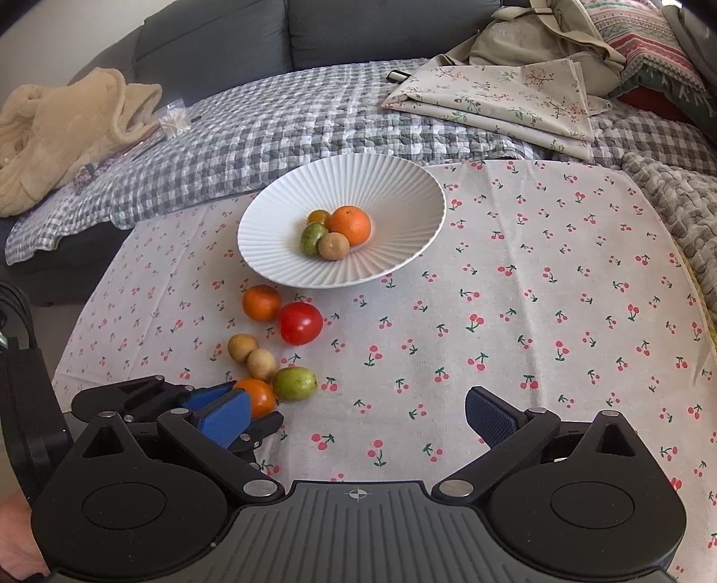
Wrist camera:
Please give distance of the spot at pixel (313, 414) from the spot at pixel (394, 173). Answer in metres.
0.277
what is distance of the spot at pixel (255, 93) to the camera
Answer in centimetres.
66.6
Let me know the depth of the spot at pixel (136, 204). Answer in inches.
20.0
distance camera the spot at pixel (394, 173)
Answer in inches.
14.4
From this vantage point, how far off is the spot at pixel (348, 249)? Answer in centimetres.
34.0
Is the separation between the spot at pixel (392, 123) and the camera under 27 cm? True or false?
false
